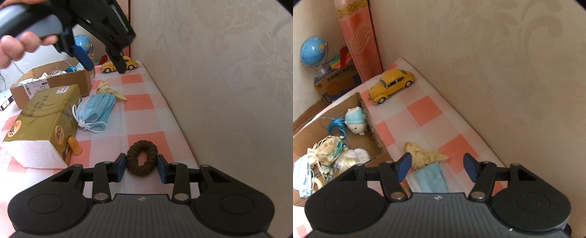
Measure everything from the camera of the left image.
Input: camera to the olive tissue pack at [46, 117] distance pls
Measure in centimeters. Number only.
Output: 14.0
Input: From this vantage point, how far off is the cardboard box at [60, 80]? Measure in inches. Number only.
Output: 9.6
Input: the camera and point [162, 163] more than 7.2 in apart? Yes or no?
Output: no
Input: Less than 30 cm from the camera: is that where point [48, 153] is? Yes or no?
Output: yes
